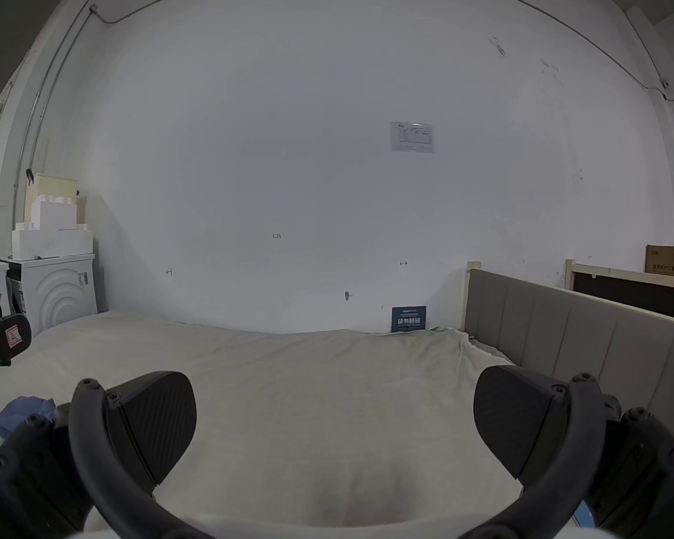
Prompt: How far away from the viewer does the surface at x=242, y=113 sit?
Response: About 109.9 cm

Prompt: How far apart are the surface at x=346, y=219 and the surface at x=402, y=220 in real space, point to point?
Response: About 26.9 cm

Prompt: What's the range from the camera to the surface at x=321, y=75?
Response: About 106.6 cm

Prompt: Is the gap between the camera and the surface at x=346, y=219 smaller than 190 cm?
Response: Yep

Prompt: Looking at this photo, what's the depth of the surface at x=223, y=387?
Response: About 66.0 cm

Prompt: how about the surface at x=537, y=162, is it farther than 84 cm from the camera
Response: Yep

